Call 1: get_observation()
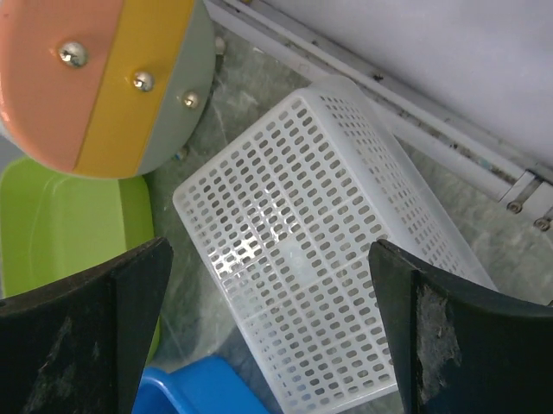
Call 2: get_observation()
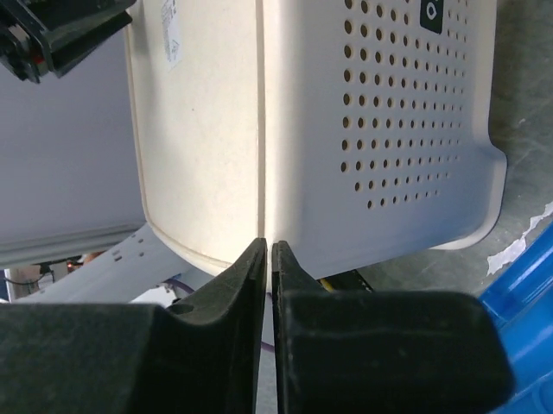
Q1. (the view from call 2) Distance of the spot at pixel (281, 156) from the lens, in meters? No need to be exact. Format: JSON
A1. {"result_m": 0.14}

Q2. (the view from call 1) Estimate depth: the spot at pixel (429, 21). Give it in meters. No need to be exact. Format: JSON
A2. {"result_m": 0.31}

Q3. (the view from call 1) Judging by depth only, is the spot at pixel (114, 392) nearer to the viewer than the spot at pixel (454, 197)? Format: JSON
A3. {"result": true}

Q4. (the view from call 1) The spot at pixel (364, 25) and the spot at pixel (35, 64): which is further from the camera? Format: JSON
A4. {"result": "spot at pixel (364, 25)"}

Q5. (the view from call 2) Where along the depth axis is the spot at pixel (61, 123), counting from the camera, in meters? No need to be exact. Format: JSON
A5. {"result_m": 0.53}

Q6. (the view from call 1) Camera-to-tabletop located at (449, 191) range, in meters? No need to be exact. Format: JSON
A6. {"result_m": 0.36}

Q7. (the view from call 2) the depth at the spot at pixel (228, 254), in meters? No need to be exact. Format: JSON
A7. {"result_m": 0.19}

